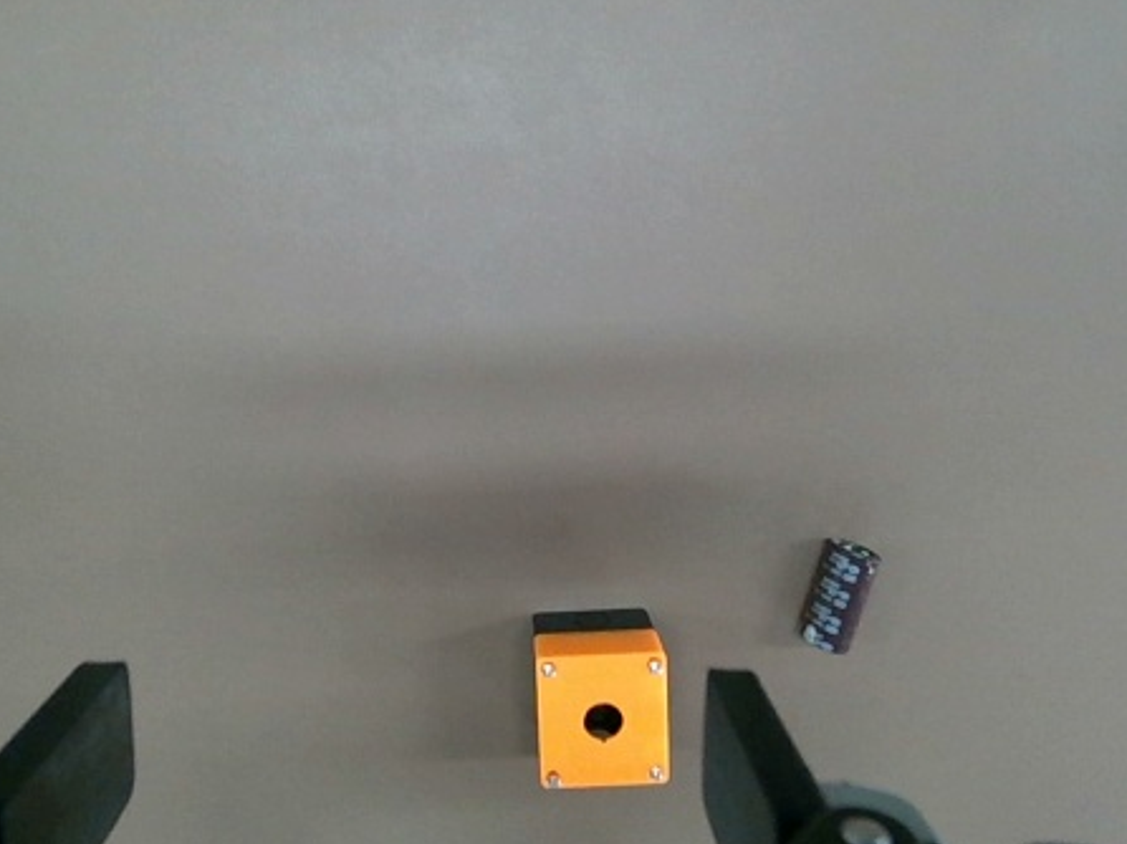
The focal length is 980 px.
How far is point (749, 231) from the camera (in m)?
0.571
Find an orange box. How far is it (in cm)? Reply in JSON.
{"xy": [600, 660], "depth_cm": 54.2}
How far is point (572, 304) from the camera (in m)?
0.576
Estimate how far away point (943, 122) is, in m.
0.563
